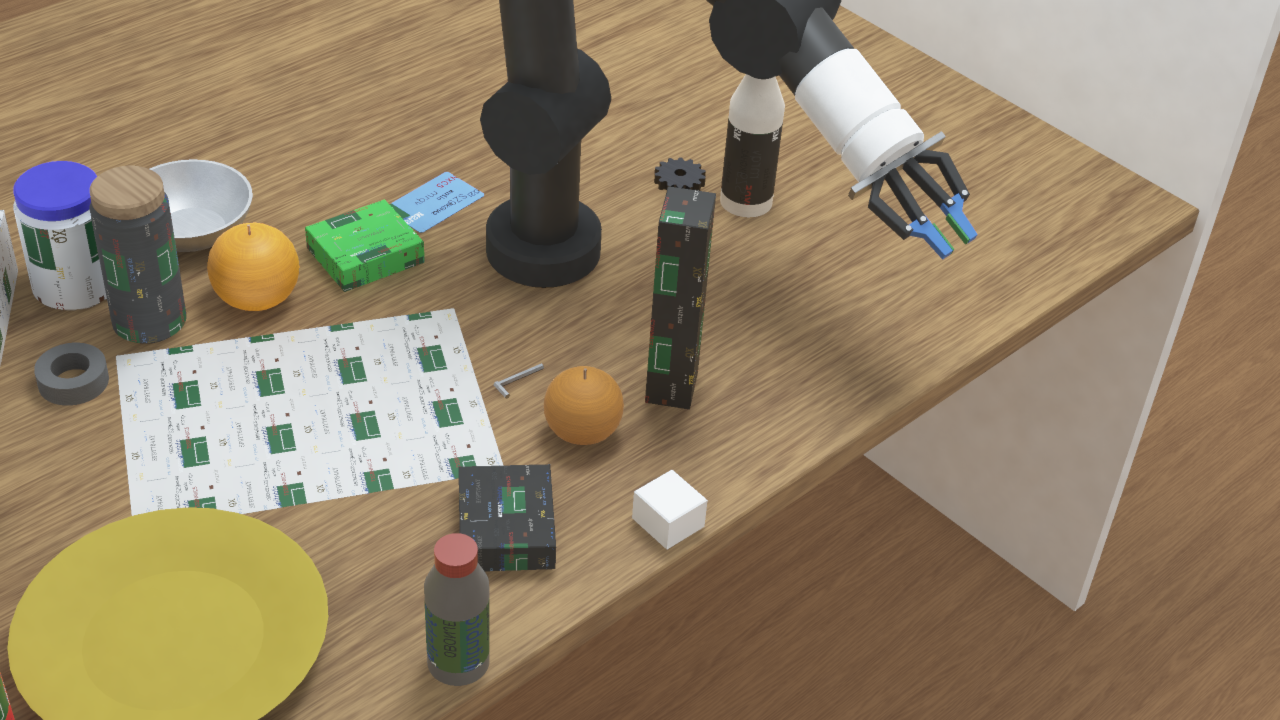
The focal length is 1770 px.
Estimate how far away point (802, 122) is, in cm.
185.6
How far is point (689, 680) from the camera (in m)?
2.08
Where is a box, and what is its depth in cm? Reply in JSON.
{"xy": [364, 245], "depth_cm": 162.4}
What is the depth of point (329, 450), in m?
1.47
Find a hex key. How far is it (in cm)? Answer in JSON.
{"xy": [515, 378], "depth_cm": 153.6}
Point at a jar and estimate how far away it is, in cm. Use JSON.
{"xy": [59, 235], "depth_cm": 151.3}
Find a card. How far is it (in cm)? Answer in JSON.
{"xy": [435, 201], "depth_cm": 172.0}
